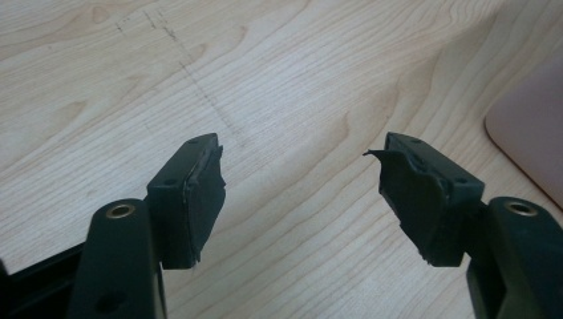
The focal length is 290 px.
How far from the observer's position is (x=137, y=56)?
0.185m

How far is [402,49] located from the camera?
0.221 meters

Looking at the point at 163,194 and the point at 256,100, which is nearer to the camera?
the point at 163,194

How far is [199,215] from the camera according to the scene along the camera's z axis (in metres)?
0.083

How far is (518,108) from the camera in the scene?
0.591 ft

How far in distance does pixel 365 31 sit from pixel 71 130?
0.693ft

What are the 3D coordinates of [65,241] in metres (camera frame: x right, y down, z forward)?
(-0.107, 0.040, 0.142)

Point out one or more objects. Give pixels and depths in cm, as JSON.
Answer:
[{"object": "box", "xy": [531, 133], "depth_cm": 17.9}]

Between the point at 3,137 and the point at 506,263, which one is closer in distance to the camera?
the point at 506,263

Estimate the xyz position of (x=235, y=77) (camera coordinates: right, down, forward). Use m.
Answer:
(-0.030, -0.054, 0.190)

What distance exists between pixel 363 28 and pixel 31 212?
0.242 m

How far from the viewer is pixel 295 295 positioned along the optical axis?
148mm

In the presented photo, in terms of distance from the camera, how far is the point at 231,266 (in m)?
0.148

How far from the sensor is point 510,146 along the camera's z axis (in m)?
0.191

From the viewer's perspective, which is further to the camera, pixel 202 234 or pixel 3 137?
pixel 3 137

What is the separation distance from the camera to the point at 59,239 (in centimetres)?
14.1

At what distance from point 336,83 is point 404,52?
2.61 inches

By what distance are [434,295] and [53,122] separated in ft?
0.767
